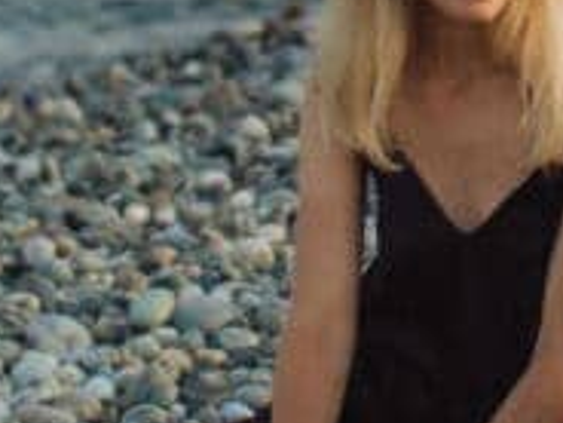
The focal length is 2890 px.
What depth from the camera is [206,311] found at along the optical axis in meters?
7.55

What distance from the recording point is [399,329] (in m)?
5.12

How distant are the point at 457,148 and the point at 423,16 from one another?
0.25 metres

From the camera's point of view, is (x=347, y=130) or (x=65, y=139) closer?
(x=347, y=130)

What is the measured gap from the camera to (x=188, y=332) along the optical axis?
24.6 feet

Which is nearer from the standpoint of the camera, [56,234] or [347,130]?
[347,130]

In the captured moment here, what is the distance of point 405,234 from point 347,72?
30cm

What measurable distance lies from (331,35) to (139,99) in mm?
5887

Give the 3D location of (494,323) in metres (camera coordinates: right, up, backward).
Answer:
(0.37, -0.19, -5.00)

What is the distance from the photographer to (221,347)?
7.31 meters

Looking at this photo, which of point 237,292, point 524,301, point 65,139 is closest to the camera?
point 524,301

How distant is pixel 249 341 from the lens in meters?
7.30

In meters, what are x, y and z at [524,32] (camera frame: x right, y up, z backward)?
(0.42, 0.31, -4.94)

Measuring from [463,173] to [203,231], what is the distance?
11.9ft

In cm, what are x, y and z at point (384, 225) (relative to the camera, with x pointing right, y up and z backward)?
(18, -2, -516)

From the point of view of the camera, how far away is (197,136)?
32.9 ft

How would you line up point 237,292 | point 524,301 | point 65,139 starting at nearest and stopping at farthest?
1. point 524,301
2. point 237,292
3. point 65,139

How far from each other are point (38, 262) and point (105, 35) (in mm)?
4425

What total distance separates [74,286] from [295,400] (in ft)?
10.3

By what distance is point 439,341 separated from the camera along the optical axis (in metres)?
5.10

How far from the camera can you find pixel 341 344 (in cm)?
506

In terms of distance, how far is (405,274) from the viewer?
5107 millimetres
